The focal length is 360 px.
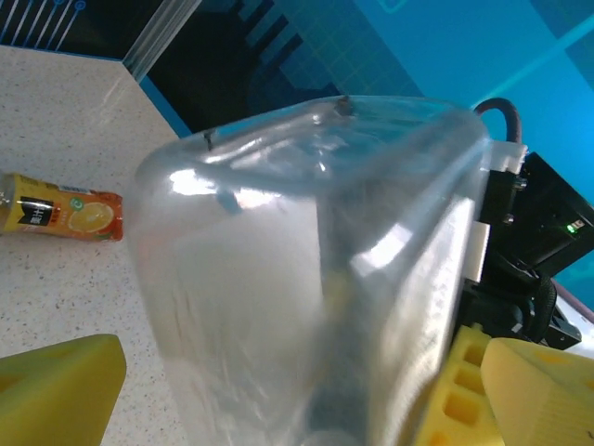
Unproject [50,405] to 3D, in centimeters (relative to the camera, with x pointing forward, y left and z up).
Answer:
(6.9, 4.7, -3.5)

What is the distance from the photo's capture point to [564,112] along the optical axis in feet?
1.820

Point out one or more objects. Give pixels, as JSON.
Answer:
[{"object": "bottle", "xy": [305, 279]}]

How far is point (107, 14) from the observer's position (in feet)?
2.035

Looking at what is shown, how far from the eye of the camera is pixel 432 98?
61.3 centimetres

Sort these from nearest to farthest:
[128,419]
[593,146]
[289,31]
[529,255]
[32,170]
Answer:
[529,255] → [128,419] → [32,170] → [593,146] → [289,31]

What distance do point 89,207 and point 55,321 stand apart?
0.415ft

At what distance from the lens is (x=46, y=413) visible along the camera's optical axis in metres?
0.068

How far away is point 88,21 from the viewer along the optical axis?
1.995 feet

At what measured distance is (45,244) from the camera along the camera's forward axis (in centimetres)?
41.1

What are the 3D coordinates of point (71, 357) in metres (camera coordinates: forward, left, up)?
(0.076, 0.048, -0.029)

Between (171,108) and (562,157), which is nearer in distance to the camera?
(562,157)

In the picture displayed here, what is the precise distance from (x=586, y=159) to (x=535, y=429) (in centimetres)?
65.3

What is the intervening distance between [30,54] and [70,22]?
0.277 ft

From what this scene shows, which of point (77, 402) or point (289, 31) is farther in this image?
point (289, 31)

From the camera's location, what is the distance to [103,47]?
0.681 metres

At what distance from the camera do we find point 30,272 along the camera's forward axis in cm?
38.3

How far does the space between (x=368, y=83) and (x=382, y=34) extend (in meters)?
0.080
